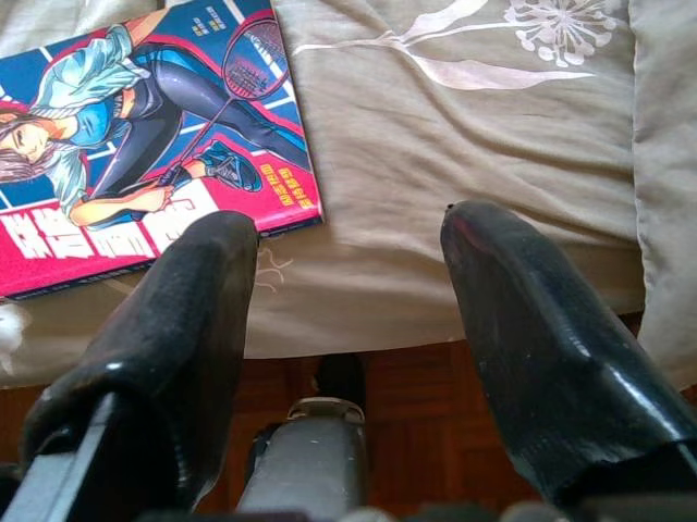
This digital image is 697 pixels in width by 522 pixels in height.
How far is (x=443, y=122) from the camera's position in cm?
25.4

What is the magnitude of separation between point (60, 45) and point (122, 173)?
0.092 m

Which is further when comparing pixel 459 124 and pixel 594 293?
pixel 459 124

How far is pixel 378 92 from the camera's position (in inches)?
10.21

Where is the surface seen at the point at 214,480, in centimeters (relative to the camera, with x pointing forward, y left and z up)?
(7.2, 2.2, -3.7)

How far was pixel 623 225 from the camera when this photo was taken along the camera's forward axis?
23.9cm

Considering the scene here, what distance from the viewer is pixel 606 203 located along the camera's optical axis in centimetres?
23.9

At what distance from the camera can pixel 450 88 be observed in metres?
0.255

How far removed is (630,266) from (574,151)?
0.074 metres

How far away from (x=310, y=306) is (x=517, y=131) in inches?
6.24

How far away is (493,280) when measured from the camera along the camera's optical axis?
0.242 feet

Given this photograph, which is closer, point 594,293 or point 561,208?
point 594,293

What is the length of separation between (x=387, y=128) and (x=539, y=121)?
86 mm

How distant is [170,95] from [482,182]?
0.192 m

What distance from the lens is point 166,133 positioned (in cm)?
25.7

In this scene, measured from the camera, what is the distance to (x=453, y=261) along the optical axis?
0.325 feet

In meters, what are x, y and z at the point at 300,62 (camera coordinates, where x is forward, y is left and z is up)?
(0.263, 0.029, 0.118)

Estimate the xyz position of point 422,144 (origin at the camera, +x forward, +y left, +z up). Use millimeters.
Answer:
(255, -43, 67)

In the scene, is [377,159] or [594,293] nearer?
[594,293]

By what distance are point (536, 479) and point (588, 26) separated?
0.876 ft

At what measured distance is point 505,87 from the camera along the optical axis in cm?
25.0
